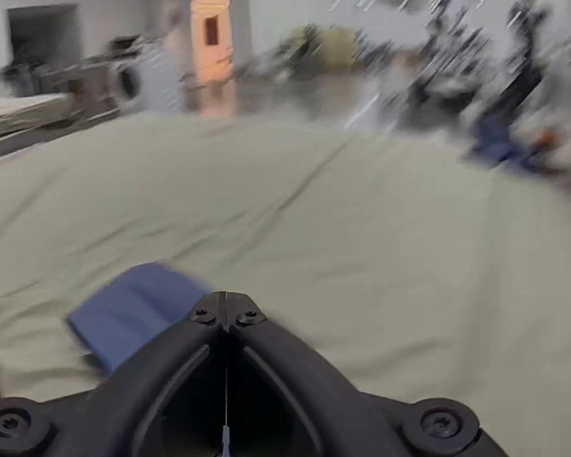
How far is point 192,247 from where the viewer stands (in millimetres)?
450

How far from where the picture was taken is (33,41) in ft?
14.140

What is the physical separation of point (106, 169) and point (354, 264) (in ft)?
2.127

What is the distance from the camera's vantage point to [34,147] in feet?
2.948

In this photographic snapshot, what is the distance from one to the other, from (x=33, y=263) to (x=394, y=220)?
0.592 m

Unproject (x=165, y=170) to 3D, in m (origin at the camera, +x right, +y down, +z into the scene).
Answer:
(-0.285, -0.133, 0.695)

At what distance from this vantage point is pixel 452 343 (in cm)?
30.6

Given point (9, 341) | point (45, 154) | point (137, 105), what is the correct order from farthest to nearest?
point (137, 105) > point (45, 154) > point (9, 341)

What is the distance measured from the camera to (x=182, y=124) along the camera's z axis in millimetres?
1084

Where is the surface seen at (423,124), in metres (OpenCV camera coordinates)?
(1.490, -1.013, 2.989)

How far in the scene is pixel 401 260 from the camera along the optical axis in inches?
16.92

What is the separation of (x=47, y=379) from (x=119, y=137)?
934mm

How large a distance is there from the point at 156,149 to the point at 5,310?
644 mm

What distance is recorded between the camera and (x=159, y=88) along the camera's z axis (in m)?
2.831

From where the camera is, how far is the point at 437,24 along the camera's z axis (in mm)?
3080

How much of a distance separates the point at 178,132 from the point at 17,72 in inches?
246.23

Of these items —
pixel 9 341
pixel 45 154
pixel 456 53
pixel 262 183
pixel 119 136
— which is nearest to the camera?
pixel 9 341

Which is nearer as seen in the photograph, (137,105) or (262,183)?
(262,183)

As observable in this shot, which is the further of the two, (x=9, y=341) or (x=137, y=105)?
(x=137, y=105)

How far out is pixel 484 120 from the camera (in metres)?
0.854

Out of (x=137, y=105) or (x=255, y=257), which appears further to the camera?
(x=137, y=105)

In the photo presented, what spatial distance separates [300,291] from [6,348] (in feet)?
1.196

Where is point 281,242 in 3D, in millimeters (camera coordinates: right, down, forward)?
(-6, 21, 466)
